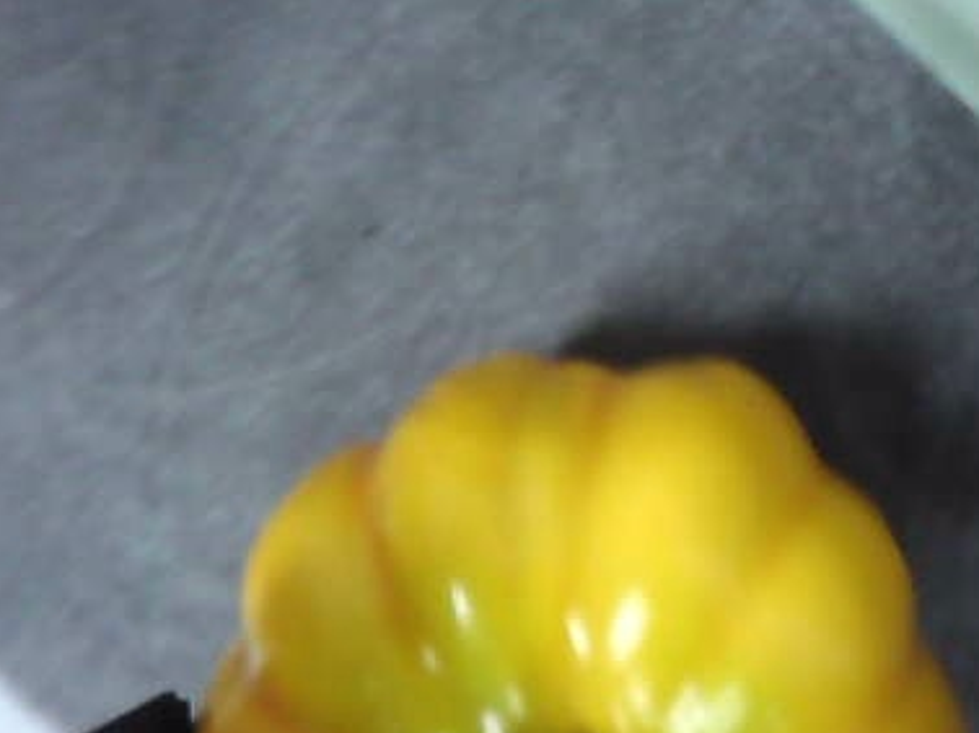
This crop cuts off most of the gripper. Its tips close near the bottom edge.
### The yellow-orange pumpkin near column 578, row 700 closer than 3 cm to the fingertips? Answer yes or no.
Yes.

